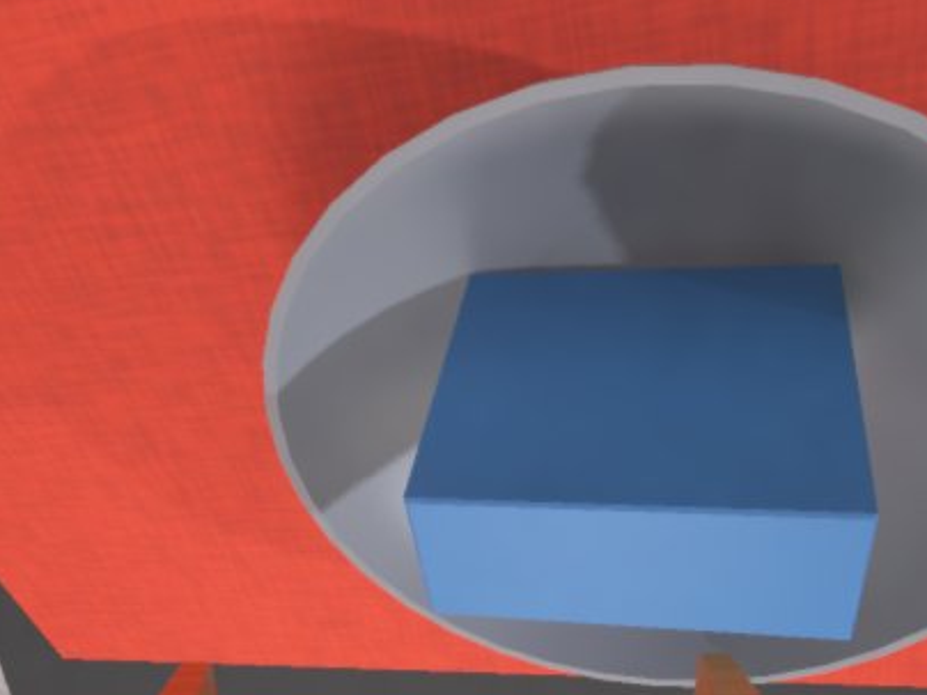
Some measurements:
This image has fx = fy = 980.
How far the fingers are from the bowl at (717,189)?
approximately 13.7 cm

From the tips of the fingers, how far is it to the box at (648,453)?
approximately 7.5 cm

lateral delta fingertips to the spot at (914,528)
right by 11.4 cm

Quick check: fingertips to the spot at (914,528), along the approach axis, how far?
approximately 10.4 cm

